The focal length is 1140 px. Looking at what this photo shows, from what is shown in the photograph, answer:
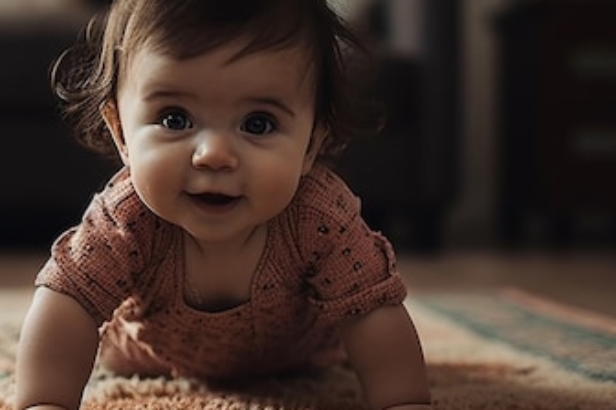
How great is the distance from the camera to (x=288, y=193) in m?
0.76

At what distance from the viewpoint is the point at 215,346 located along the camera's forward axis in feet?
2.84

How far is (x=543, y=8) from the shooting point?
278cm

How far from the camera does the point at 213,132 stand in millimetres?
727

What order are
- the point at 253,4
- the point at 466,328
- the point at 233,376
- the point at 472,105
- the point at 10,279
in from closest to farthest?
1. the point at 253,4
2. the point at 233,376
3. the point at 466,328
4. the point at 10,279
5. the point at 472,105

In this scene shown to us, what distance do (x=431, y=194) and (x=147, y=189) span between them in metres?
1.67

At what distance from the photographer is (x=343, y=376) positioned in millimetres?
987

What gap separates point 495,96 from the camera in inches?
131

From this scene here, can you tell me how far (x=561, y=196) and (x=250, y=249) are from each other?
204 centimetres

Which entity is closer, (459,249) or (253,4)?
(253,4)

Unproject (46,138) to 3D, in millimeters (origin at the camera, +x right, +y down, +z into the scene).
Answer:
(-526, -135, 2264)

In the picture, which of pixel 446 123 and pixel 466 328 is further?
pixel 446 123

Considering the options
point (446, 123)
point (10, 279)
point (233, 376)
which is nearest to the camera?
point (233, 376)

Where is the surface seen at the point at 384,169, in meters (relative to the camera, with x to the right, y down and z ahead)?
(0.15, -0.07, 2.36)

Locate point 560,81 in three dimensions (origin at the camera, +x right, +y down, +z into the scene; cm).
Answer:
(60, -29, 278)

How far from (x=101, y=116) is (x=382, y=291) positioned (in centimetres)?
24

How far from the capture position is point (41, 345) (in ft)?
2.46

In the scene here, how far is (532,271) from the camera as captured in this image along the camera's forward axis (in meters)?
2.14

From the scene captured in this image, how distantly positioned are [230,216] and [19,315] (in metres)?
0.67

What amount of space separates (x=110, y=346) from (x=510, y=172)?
2.15m

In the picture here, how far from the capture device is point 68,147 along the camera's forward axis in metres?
2.27

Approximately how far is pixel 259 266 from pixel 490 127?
260 centimetres

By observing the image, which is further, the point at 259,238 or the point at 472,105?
the point at 472,105
